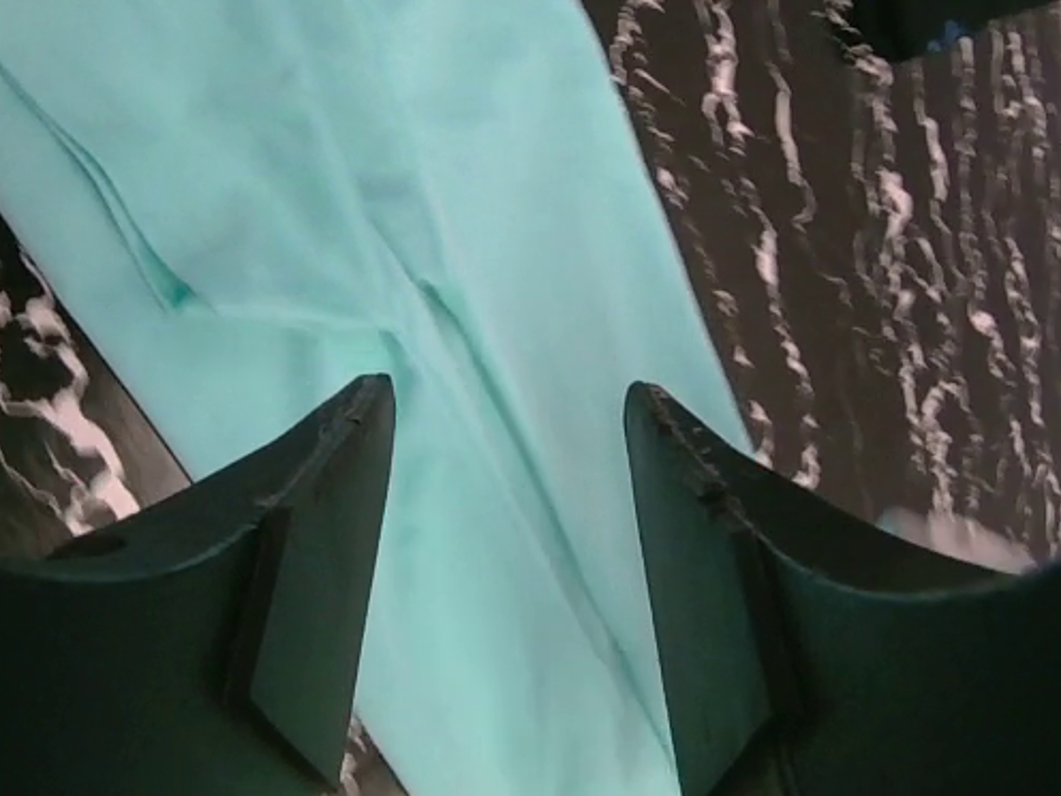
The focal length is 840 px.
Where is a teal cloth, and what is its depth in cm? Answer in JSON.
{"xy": [247, 35], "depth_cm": 25.5}
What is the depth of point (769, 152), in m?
0.428
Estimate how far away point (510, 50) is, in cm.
32.0
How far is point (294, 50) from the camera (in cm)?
26.3
